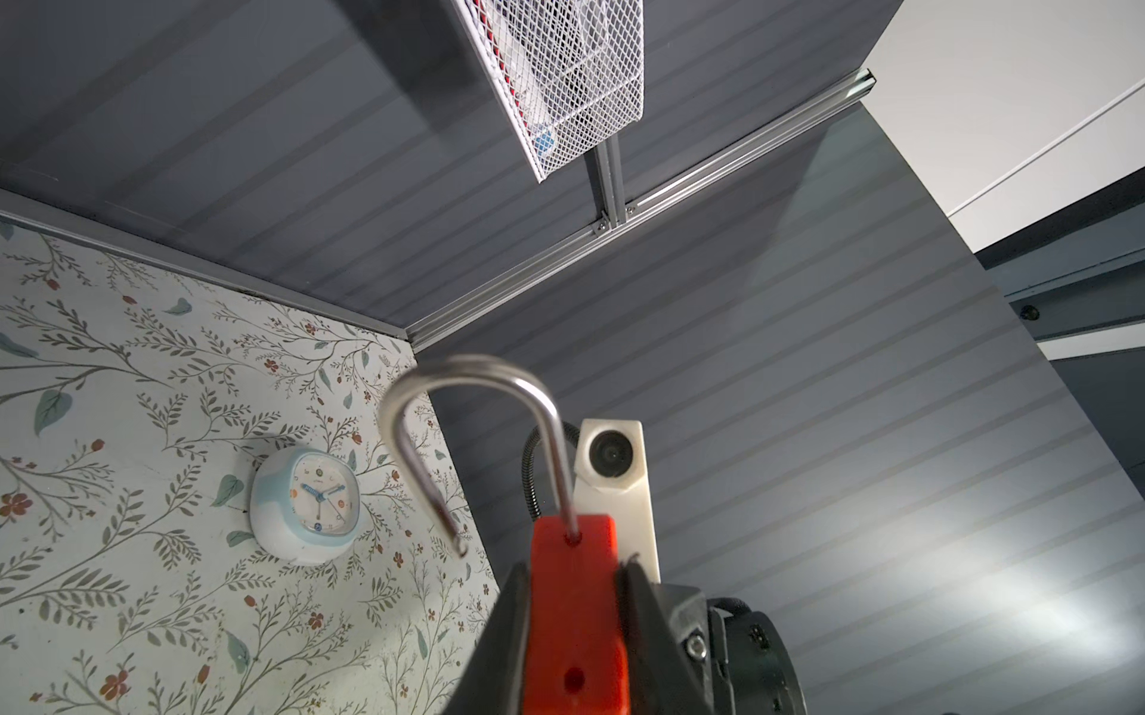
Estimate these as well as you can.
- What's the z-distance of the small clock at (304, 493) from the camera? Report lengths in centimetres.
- The small clock at (304, 493) sits about 37.7 centimetres away.
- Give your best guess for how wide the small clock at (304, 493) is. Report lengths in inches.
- Close to 3.8 inches.
